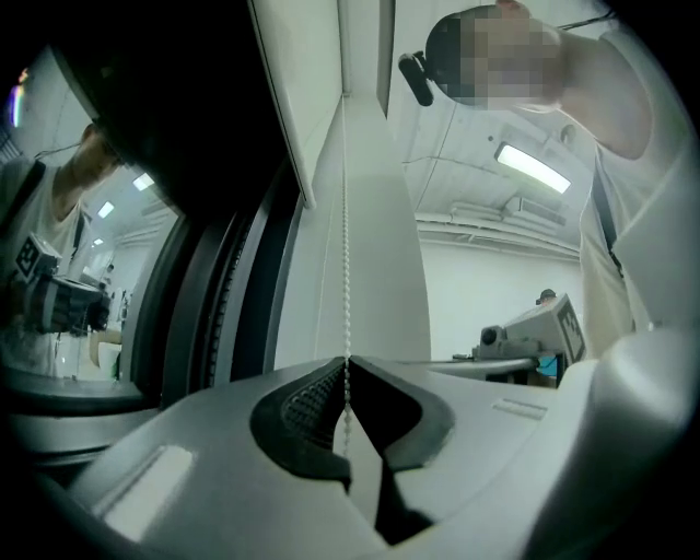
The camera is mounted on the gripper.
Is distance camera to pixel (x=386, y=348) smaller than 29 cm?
yep
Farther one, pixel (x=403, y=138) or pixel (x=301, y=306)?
Pixel (x=403, y=138) is further.
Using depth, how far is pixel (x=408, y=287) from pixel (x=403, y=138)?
Approximately 160.6 cm.
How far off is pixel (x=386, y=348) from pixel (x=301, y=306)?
Best guess: 13.7 cm.
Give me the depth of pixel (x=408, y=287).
24.4 cm, roughly.
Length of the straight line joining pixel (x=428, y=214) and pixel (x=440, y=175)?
The distance is about 45.6 cm.
